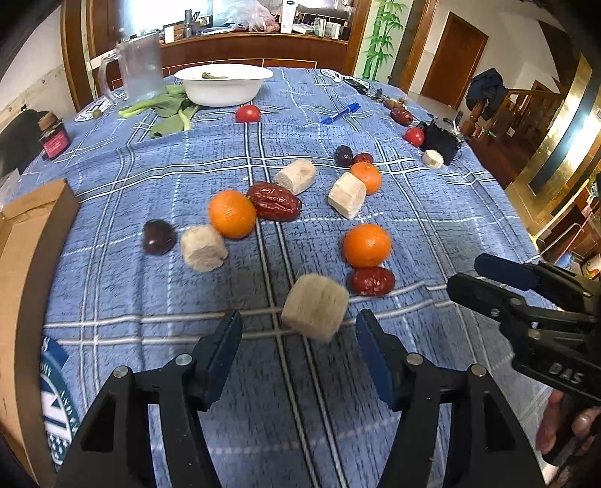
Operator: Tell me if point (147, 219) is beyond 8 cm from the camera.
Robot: yes
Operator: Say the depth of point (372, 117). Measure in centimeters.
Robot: 31.2 cm
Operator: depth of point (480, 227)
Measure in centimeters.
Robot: 20.5 cm
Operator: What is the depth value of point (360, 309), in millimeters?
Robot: 149 mm
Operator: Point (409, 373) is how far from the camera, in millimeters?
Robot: 66 mm
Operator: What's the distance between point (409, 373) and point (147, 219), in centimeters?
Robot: 20.7 cm
